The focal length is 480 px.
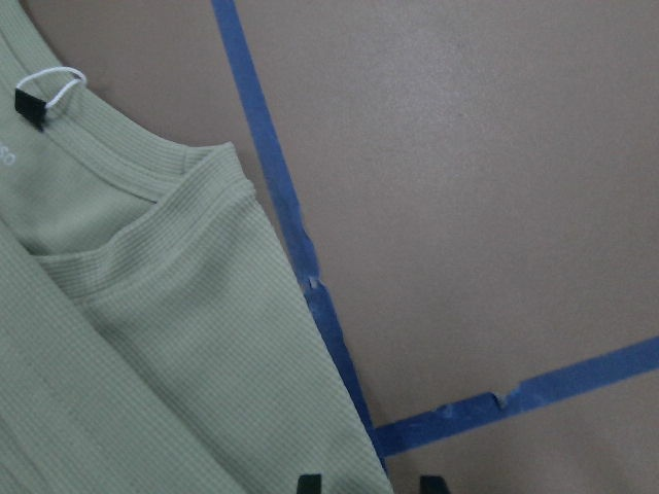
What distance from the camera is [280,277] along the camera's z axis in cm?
17.9

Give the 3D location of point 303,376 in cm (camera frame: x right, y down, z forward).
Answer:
(-1.0, 4.7, 16.9)

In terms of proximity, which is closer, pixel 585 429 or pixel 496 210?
pixel 585 429

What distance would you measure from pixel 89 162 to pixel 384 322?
14.1 centimetres

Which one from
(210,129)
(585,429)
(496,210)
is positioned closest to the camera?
(585,429)

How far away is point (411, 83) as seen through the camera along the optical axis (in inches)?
7.84

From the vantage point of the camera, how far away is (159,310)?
183 millimetres

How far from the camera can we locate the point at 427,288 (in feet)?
0.575

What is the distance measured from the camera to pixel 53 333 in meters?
0.180

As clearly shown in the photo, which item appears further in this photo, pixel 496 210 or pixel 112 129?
pixel 112 129

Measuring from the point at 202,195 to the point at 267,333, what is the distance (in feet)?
0.203

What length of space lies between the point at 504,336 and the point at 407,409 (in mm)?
43

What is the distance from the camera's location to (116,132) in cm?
20.6

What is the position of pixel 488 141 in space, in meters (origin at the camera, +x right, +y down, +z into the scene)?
(0.063, -0.041, 0.189)

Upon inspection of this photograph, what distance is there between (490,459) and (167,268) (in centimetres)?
13.7

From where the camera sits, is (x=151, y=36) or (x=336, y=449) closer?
(x=336, y=449)

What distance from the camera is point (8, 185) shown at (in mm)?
203

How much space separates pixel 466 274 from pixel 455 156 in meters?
0.048

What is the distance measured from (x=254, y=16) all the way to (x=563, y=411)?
0.203 metres

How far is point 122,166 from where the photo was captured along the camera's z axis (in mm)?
201

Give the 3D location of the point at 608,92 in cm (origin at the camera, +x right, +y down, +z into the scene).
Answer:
(11.1, -6.2, 19.1)

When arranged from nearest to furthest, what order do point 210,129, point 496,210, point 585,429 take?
1. point 585,429
2. point 496,210
3. point 210,129

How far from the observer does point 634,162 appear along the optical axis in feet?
0.598
